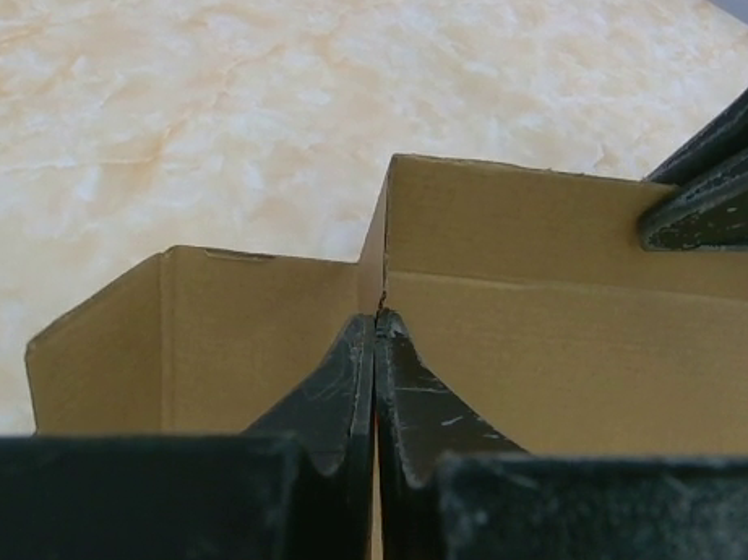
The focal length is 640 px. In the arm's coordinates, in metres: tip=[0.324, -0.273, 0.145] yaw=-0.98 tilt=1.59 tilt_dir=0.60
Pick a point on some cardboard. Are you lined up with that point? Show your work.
Cardboard: pixel (593, 344)
Where the gripper would land, going straight down: (316, 513)
Gap right in the image ~ 0.073 m
Gap up in the image ~ 0.022 m
Image right, in the arm's axes = (cos(yaw), sin(yaw)) = (cos(-0.98), sin(-0.98)) = (0.557, -0.830)
Image up, in the arm's axes = (-sin(yaw), cos(yaw)) = (0.830, 0.557)
Move = gap right * image right + gap up * image up = 0.073 * (0.557, -0.830) + 0.022 * (0.830, 0.557) = (0.059, -0.048) m
New position = tip + move = (0.324, -0.273) + (0.059, -0.048) = (0.383, -0.321) m
Distance to move = sqrt(0.059**2 + (-0.048)**2) = 0.076 m
Lined up (within 0.02 m)? 0.076 >= 0.02, so no
